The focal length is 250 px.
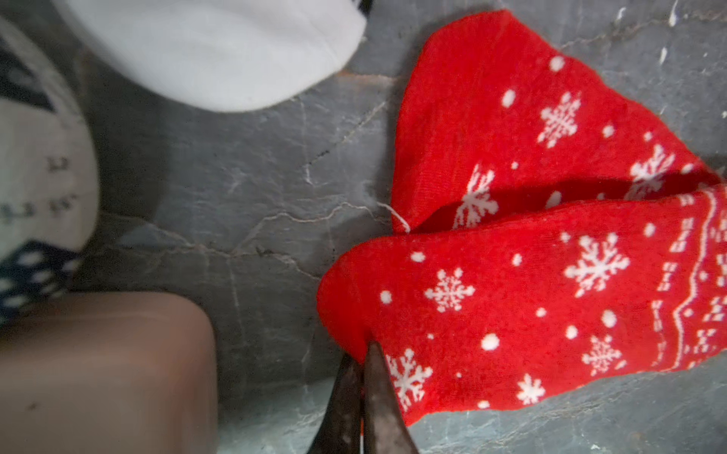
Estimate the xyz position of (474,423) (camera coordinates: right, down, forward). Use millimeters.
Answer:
(54, 94, 123)

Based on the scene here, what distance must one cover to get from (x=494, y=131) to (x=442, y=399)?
0.302ft

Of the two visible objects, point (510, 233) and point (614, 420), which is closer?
point (510, 233)

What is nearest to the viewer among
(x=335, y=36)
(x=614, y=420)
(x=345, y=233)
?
(x=335, y=36)

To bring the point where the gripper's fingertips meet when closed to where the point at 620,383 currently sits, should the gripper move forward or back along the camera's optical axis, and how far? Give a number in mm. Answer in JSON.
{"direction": "forward", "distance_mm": 53}

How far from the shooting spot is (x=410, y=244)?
83 mm

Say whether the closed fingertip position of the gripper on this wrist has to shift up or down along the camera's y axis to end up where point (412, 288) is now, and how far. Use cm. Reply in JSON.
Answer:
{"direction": "up", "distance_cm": 2.8}

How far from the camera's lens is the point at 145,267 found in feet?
0.239

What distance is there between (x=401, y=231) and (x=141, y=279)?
0.079 meters

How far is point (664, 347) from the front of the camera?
11.3 cm

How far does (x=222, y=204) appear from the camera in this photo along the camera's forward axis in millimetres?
75

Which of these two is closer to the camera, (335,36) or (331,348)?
(335,36)

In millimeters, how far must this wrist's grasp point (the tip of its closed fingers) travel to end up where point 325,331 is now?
18

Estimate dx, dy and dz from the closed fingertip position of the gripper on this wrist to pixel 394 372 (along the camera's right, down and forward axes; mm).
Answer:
(10, -2, -11)

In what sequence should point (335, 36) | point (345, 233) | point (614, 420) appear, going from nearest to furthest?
point (335, 36)
point (345, 233)
point (614, 420)

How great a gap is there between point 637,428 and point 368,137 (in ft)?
0.809

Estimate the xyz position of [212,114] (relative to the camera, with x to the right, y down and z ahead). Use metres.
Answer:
(-0.041, -0.026, 0.070)

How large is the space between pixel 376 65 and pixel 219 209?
0.062 meters

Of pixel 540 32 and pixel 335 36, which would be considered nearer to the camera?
pixel 335 36

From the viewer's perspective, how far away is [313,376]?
95 mm

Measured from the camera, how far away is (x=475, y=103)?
3.33 inches

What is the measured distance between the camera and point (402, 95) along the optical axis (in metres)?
0.082

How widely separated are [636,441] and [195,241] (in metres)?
0.280

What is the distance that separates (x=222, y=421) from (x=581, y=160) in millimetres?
160

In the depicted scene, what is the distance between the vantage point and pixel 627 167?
10.2 cm

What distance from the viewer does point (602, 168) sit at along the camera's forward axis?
0.100 metres

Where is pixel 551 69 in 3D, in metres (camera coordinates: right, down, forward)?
(0.065, -0.048, 0.087)
